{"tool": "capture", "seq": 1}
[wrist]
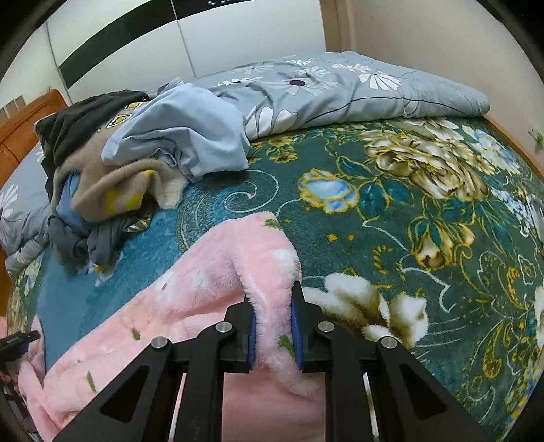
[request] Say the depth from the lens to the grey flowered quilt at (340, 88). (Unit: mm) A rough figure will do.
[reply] Approximately 327 millimeters.
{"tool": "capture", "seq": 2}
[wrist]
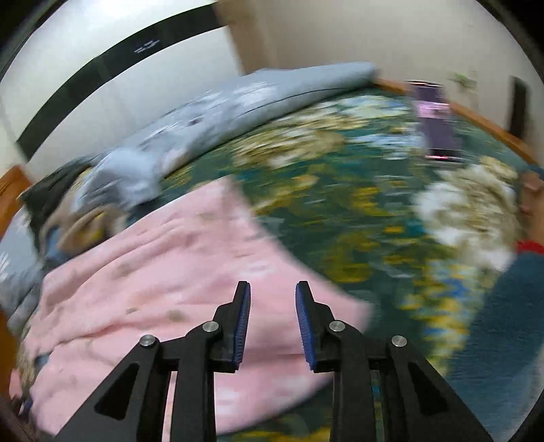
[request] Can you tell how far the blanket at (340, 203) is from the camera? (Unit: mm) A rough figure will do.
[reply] The camera is 261 millimeters from the blanket at (340, 203).
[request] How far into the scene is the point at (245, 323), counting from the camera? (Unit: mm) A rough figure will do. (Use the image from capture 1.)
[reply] The depth is 84 millimeters.
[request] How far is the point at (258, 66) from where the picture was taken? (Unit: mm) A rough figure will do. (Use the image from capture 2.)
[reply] The camera is 2587 millimeters from the point at (258, 66).
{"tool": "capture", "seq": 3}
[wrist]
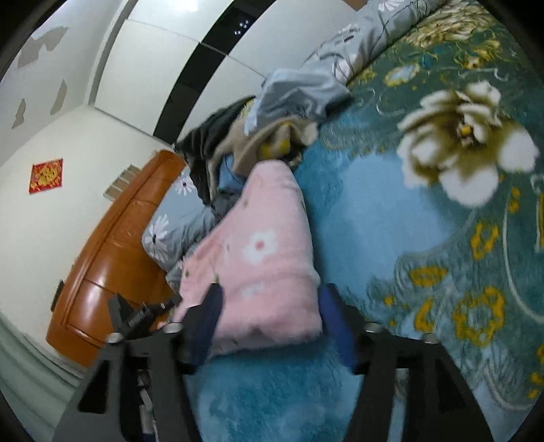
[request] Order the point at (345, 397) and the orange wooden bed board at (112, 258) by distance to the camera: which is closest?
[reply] The point at (345, 397) is nearer.
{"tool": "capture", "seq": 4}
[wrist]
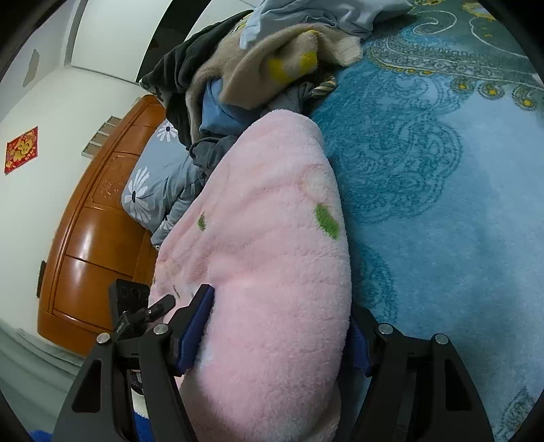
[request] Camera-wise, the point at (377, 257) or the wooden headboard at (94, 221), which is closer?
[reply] The point at (377, 257) is the nearer one.
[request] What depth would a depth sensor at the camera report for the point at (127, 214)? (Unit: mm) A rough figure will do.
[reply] 836 millimeters.
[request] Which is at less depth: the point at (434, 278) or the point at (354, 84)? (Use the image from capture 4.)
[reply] The closer one is the point at (434, 278).
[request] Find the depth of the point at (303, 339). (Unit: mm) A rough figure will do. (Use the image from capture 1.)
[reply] It's roughly 73 millimeters from the lens.
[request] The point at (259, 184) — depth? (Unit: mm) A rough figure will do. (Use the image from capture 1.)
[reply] Maybe 282 millimeters.
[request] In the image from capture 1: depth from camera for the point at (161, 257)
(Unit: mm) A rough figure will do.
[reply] Its depth is about 240 millimeters.
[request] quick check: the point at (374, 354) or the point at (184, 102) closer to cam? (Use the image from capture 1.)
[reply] The closer one is the point at (374, 354).
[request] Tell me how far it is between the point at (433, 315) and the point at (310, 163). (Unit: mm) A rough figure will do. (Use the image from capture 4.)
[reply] That's roughly 100 millimeters.
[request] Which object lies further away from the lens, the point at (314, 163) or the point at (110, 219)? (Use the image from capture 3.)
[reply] The more distant is the point at (110, 219).
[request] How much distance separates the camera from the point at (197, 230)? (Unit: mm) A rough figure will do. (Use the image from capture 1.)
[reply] Looks like 254 millimeters.
